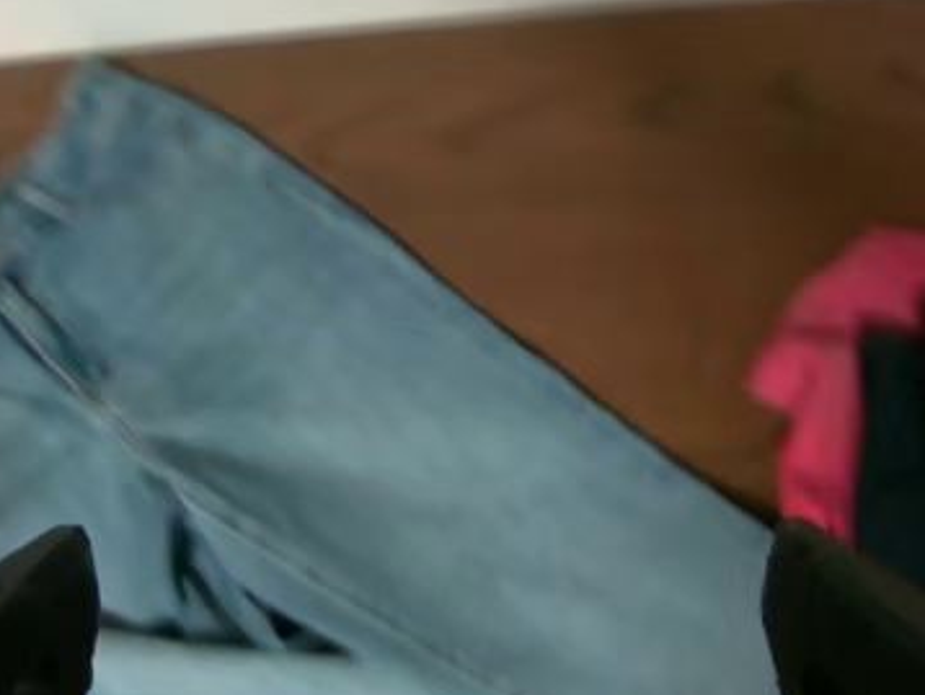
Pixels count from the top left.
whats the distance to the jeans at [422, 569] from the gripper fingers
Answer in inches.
17.4

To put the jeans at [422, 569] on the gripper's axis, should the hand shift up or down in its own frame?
down

